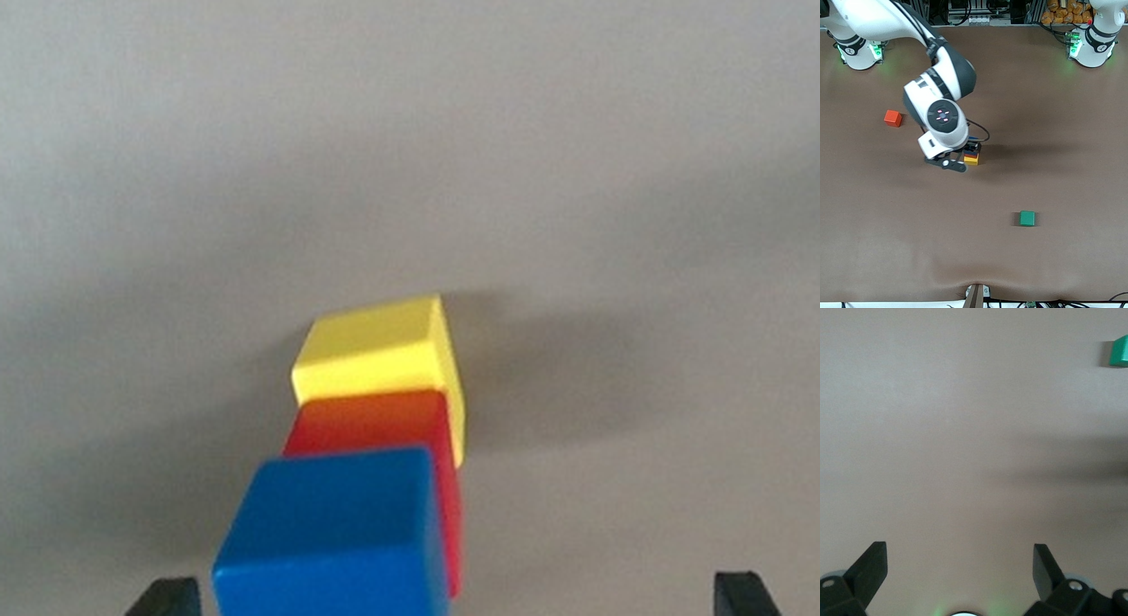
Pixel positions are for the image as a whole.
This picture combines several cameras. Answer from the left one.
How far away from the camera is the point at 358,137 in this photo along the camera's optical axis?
1.035 ft

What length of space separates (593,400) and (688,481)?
0.056 metres

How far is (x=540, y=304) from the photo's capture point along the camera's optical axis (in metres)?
0.333

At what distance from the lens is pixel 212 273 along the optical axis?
33.7 centimetres

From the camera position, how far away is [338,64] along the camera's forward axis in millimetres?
307

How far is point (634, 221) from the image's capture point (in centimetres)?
31.9

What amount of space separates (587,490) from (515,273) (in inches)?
3.95

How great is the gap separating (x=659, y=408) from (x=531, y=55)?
14.9 cm

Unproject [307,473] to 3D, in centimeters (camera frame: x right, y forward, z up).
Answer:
(-2.8, 24.5, -4.5)

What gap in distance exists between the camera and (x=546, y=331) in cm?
33.6

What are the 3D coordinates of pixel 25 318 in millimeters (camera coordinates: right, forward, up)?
(-144, 348, -3)

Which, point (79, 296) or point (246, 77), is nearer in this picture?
point (246, 77)

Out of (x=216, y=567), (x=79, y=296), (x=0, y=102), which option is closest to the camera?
(x=216, y=567)

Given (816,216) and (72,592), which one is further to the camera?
(72,592)

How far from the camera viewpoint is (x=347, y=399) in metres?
0.290

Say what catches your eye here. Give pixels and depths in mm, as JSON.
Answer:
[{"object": "blue block", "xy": [338, 615], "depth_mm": 215}, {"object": "yellow cube", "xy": [375, 349], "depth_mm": 294}]

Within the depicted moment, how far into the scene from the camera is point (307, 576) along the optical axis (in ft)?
0.693

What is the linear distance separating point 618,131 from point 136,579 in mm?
271
